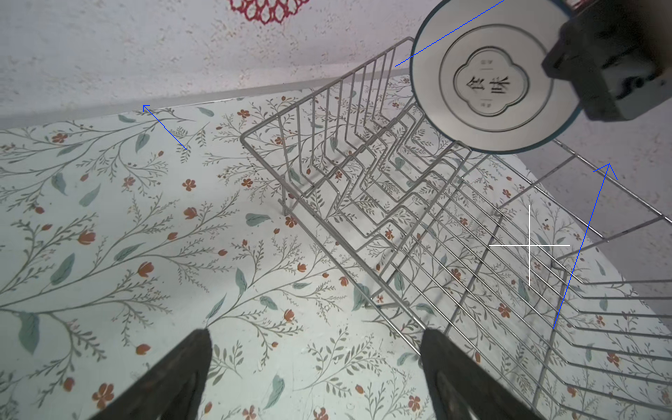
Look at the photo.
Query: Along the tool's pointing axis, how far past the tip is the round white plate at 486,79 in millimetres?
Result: 229
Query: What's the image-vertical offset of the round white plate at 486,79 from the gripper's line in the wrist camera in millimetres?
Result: up 90
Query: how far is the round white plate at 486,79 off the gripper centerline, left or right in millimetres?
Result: right 193
